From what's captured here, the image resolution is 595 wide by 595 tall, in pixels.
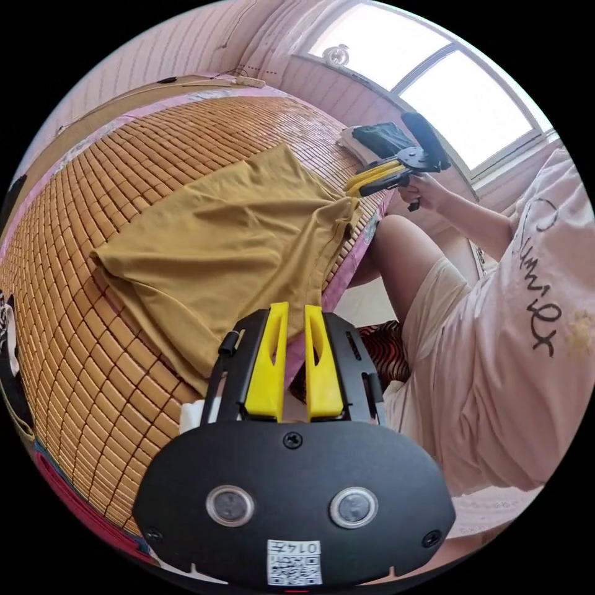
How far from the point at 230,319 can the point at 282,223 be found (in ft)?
0.615

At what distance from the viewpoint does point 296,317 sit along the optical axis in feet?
0.822

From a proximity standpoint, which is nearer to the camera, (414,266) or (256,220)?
(256,220)

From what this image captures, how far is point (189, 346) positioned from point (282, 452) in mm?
191

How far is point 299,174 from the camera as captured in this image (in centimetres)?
35.1

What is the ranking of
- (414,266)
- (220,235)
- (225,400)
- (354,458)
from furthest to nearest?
(414,266), (220,235), (225,400), (354,458)

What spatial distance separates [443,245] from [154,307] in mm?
1972

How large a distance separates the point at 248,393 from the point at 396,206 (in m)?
1.968

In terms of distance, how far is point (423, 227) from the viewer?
1392 millimetres

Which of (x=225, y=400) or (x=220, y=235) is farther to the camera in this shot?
(x=220, y=235)

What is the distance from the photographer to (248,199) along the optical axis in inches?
10.81

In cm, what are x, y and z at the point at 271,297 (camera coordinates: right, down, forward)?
(-3.9, -1.0, 24.3)

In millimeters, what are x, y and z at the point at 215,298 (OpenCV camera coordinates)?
(-109, -8, 212)

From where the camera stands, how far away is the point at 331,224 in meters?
0.336

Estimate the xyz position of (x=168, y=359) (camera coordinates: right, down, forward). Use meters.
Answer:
(-0.160, 0.067, 0.171)

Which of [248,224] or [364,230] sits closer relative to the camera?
[248,224]

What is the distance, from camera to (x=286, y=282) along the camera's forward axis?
0.259 meters

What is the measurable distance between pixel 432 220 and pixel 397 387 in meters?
1.769

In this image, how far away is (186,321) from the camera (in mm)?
190

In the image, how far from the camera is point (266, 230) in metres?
0.272

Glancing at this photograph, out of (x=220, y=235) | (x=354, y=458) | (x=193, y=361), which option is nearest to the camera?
(x=354, y=458)

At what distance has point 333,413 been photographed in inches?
2.35

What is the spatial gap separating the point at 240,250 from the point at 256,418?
23.4cm
